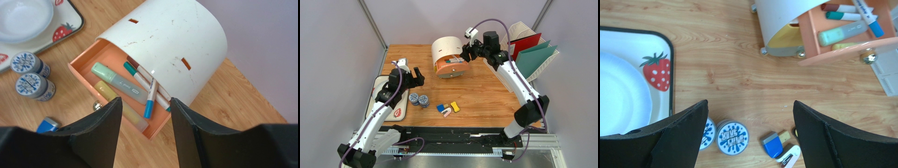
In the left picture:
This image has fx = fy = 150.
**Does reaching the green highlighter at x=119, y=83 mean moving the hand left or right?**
left

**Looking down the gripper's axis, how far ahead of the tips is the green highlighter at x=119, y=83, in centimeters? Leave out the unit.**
8.6

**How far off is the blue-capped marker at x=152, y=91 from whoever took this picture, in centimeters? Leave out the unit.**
26.3

